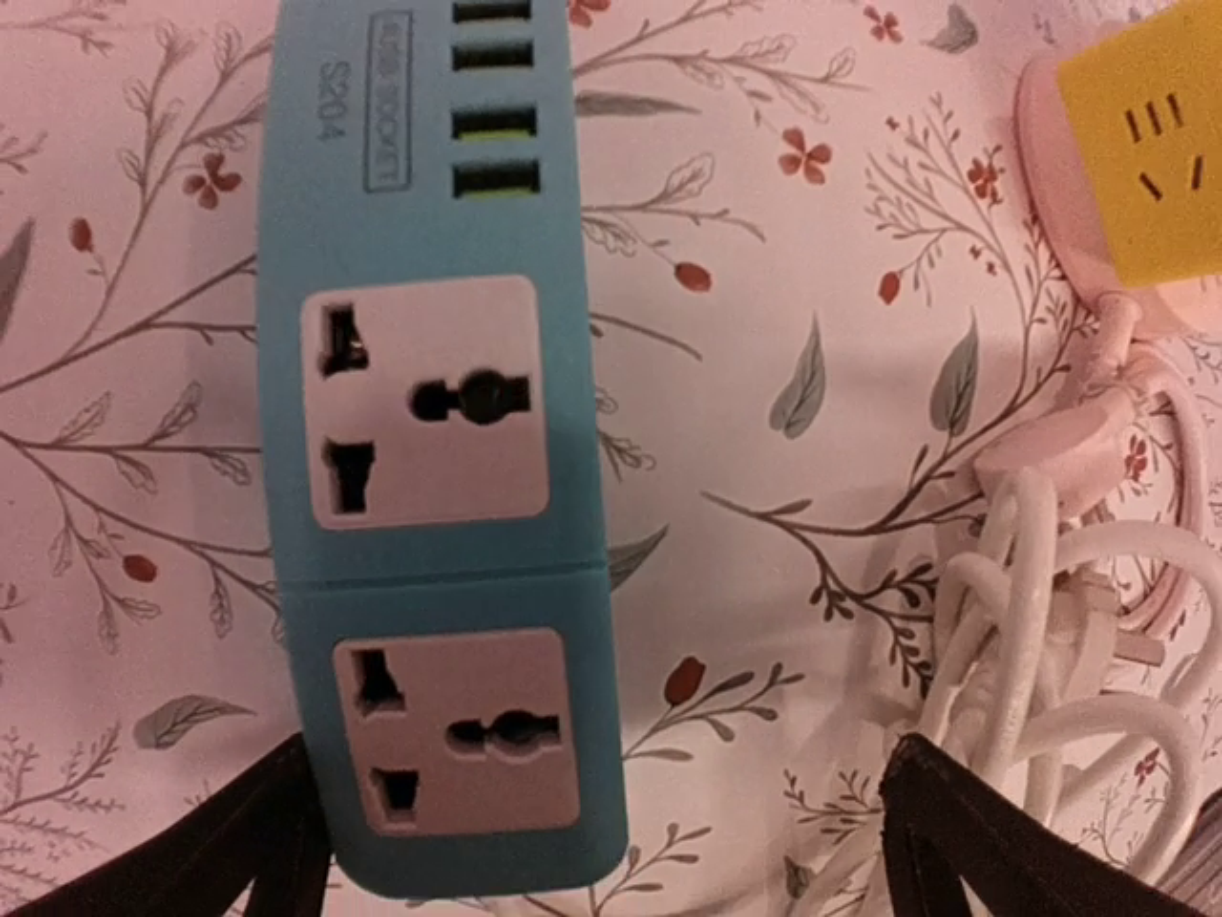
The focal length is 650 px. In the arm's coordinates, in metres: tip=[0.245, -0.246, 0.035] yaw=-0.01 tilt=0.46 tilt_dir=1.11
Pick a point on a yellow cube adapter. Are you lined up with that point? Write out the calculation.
Yellow cube adapter: pixel (1131, 142)
Where the gripper would land: (607, 785)
Gap right in the picture ≈ 0.118 m
Gap up in the picture ≈ 0.122 m
Picture right, in the arm's axes = (cos(yaw), sin(yaw)) = (cos(-0.01), sin(-0.01)) = (1.000, -0.010)
Picture up, in the arm's axes = (-sin(yaw), cos(yaw)) = (0.010, 1.000)
Move = gap right × picture right + gap up × picture up = 0.118 × (1.000, -0.010) + 0.122 × (0.010, 1.000) = (0.119, 0.121) m
New position = tip + move = (0.245, -0.246) + (0.119, 0.121) = (0.364, -0.125) m
Length of the move = √(0.119² + 0.121²) = 0.170 m
Lined up (within 0.02 m)? 0.170 ≥ 0.02, so no
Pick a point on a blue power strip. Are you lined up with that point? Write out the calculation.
Blue power strip: pixel (426, 381)
Where the gripper would land: (607, 785)
Gap right in the picture ≈ -0.026 m
Gap up in the picture ≈ 0.062 m
Picture right, in the arm's axes = (cos(yaw), sin(yaw)) = (cos(-0.01), sin(-0.01)) = (1.000, -0.010)
Picture up, in the arm's axes = (-sin(yaw), cos(yaw)) = (0.010, 1.000)
Move = gap right × picture right + gap up × picture up = -0.026 × (1.000, -0.010) + 0.062 × (0.010, 1.000) = (-0.025, 0.062) m
New position = tip + move = (0.245, -0.246) + (-0.025, 0.062) = (0.220, -0.184) m
Length of the move = √((-0.025)² + 0.062²) = 0.067 m
Lined up (within 0.02 m)? 0.067 ≥ 0.02, so no
